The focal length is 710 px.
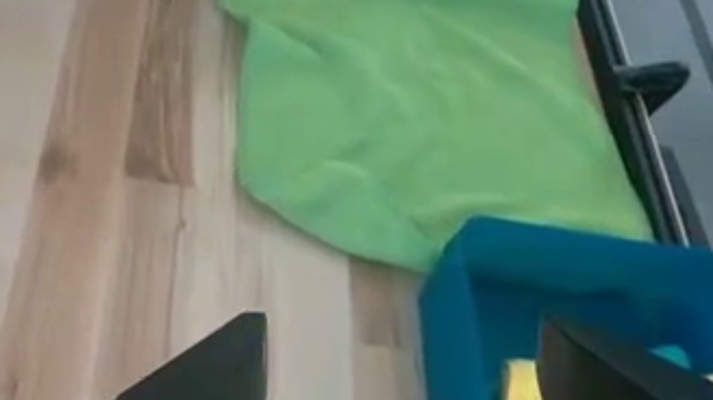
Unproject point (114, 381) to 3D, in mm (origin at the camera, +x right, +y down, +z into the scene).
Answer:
(-116, 86, 330)

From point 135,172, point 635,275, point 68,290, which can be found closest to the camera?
point 68,290

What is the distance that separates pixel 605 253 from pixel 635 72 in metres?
0.219

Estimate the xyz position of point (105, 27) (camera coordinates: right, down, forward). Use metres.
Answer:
(-0.156, -0.107, 0.437)

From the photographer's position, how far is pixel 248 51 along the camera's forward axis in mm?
459

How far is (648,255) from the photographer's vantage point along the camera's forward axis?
16.60 inches

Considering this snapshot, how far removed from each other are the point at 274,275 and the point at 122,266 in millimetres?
82

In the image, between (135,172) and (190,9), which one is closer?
(135,172)

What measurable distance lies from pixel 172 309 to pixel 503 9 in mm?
367

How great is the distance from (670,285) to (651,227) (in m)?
0.074

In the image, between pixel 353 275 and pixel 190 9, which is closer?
pixel 353 275

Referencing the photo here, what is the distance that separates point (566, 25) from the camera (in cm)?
59.5

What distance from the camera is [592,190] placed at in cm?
51.2

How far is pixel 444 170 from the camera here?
47.3 cm

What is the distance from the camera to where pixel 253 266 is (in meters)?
0.389

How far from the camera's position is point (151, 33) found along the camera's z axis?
0.447 metres

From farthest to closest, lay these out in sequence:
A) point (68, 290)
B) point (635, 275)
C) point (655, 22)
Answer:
point (655, 22), point (635, 275), point (68, 290)

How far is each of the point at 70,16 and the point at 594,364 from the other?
42.2cm

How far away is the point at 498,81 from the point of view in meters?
0.542

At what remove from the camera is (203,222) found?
39.2 centimetres

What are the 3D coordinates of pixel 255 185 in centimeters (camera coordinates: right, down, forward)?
(-5.9, -0.8, 40.9)

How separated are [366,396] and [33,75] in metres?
0.260

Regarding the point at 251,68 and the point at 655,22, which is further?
the point at 655,22
